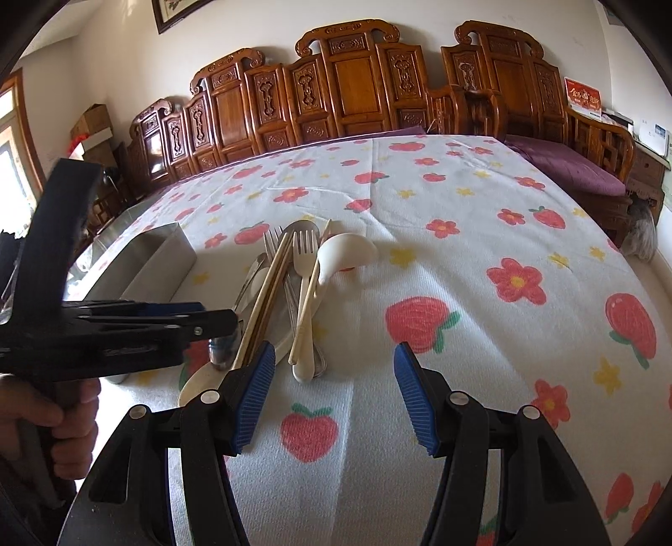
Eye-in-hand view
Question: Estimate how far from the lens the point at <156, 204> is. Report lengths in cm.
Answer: I'd say 64.8 cm.

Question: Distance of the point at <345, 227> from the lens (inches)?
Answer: It's about 11.2 in away.

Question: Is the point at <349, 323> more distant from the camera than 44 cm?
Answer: no

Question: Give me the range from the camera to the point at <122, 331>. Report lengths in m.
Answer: About 0.082 m.

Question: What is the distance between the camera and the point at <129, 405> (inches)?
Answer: 6.2 in or so.

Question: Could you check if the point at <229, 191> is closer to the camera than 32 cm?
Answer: no

